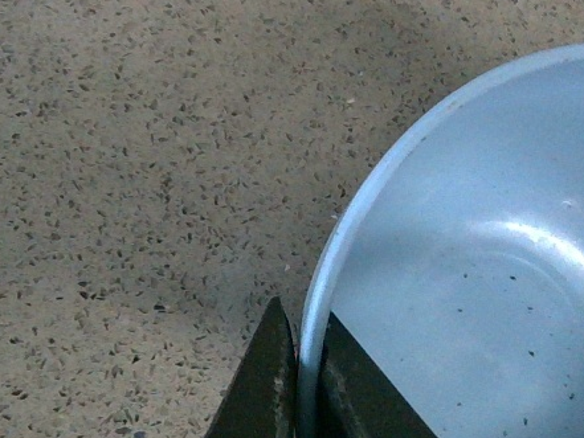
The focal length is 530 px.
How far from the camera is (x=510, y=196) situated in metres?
0.139

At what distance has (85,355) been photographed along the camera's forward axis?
5.87 inches

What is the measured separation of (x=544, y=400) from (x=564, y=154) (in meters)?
0.065

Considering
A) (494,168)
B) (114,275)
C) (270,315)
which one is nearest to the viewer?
(270,315)

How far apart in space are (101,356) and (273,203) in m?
0.071

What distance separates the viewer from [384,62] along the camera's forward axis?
0.193m

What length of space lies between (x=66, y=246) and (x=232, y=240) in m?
0.050

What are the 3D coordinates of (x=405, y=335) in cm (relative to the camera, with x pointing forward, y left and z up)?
(13.6, -2.8, -2.9)

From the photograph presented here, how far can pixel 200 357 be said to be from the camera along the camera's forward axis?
0.159m

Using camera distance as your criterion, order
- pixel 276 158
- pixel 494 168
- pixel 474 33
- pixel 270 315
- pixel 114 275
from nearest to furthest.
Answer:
pixel 270 315 → pixel 494 168 → pixel 114 275 → pixel 276 158 → pixel 474 33

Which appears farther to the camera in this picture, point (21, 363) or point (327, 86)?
point (327, 86)

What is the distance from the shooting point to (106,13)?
0.167 m

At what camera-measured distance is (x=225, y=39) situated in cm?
17.7

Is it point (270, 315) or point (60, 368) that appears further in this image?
point (60, 368)

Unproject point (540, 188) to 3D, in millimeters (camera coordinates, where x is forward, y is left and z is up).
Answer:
(139, -63, 8)

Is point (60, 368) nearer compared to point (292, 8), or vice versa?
point (60, 368)

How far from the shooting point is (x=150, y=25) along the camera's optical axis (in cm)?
17.0

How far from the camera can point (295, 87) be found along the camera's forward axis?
0.596 feet

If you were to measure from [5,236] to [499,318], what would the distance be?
14.0cm

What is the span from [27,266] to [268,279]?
73 millimetres

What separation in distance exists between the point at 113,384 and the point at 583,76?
0.139 metres

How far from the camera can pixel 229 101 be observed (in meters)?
0.174

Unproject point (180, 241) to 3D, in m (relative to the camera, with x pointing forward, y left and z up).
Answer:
(0.162, 0.035, -0.007)
